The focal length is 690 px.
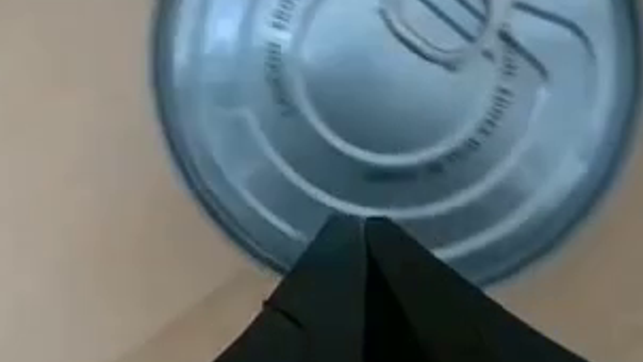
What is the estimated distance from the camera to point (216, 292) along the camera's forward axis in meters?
0.15

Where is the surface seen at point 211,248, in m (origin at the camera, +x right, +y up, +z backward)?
(-0.025, -0.015, -0.154)

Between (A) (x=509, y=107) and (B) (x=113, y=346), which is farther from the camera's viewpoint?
(B) (x=113, y=346)

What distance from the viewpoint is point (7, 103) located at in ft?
0.49

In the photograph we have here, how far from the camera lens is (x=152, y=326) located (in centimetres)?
15.5

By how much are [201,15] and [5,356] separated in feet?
0.30

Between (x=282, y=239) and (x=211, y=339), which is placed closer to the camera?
(x=282, y=239)

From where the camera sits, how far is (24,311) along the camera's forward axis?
15.3 centimetres

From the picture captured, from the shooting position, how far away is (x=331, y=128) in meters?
0.12

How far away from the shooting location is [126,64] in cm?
15.1

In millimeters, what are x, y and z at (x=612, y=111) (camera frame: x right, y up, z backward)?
(52, 13, -126)

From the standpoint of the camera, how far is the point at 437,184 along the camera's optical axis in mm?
125

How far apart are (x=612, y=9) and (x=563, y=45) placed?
11mm

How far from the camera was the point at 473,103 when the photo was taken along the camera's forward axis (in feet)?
0.40

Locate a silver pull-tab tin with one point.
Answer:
[399,45]

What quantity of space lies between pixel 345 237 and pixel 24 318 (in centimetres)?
9.2

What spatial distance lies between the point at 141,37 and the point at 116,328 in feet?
0.21

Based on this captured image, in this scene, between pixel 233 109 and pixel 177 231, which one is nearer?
pixel 233 109
